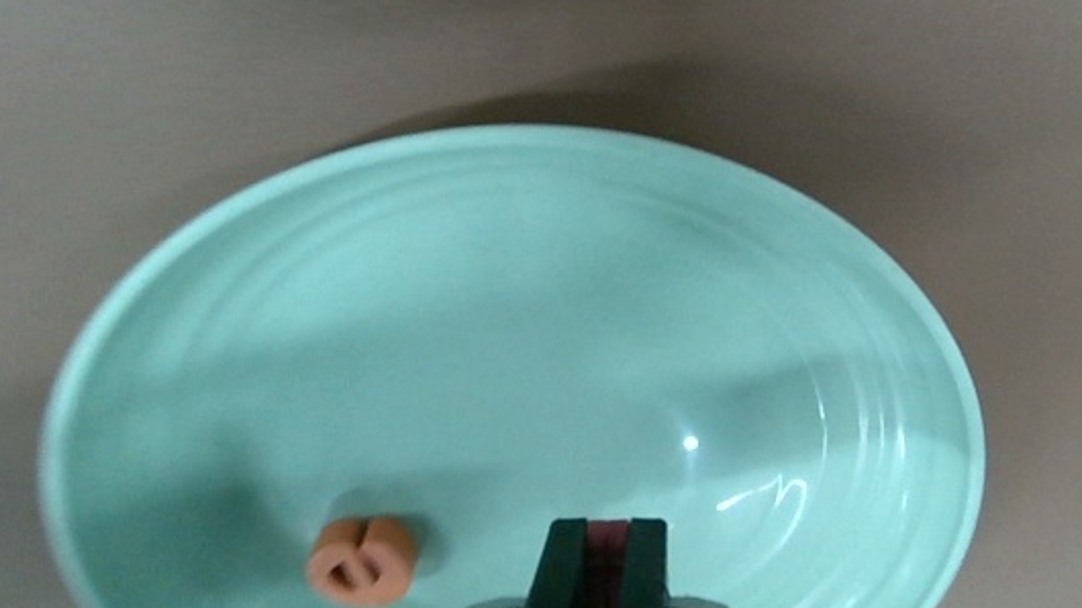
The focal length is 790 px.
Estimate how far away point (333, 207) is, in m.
0.144
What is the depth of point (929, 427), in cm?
17.8
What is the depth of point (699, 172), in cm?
13.5
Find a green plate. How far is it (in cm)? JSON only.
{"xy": [482, 333], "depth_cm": 16.9}
